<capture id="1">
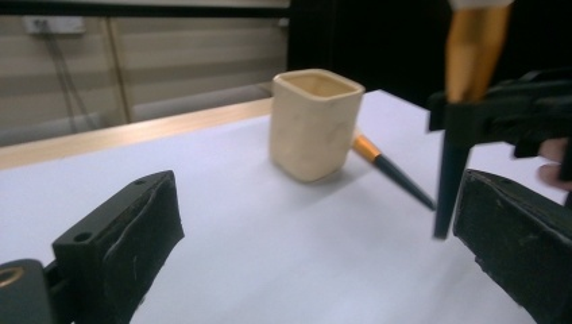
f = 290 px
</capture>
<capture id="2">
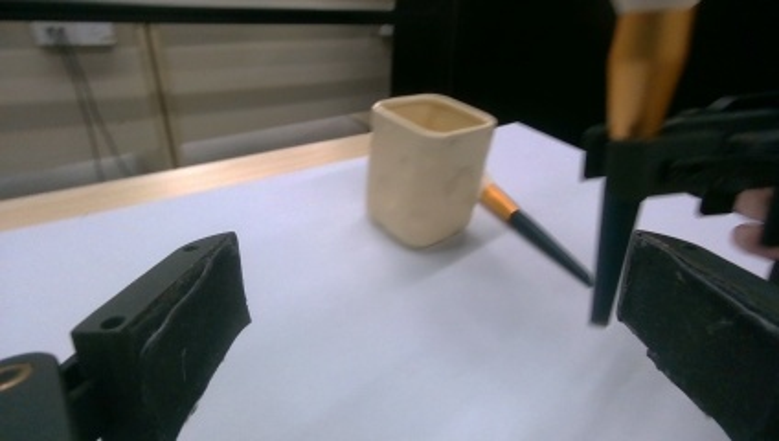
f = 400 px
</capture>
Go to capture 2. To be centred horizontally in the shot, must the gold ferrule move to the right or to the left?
Left
